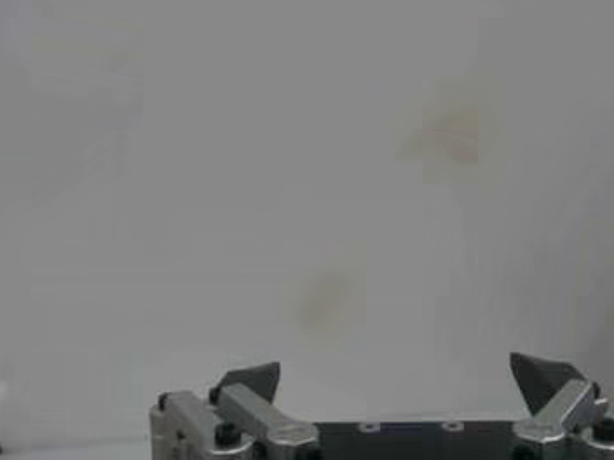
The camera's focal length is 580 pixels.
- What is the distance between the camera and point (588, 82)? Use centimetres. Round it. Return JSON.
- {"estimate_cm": 62}
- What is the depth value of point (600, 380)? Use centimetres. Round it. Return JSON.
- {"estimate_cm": 66}
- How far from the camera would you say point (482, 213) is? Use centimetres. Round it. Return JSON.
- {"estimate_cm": 64}
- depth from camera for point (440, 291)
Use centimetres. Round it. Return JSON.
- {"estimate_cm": 64}
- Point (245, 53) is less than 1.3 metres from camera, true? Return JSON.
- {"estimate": true}
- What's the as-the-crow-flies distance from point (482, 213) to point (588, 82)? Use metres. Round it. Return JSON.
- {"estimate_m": 0.19}
